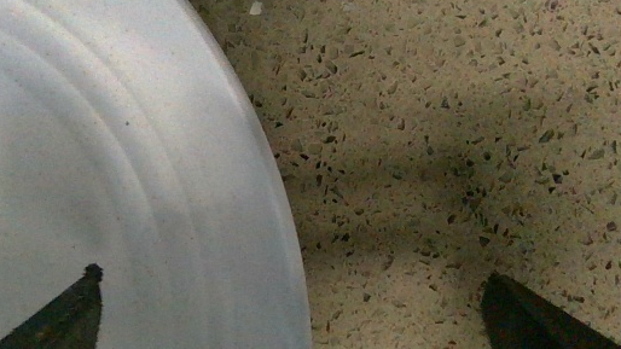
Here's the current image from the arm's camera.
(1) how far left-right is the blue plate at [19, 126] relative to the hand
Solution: 6.2 centimetres left
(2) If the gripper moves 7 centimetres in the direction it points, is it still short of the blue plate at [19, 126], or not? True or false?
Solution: false
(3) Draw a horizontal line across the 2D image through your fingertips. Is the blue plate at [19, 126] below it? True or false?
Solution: false
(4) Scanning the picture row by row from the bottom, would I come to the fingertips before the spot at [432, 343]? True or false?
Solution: false
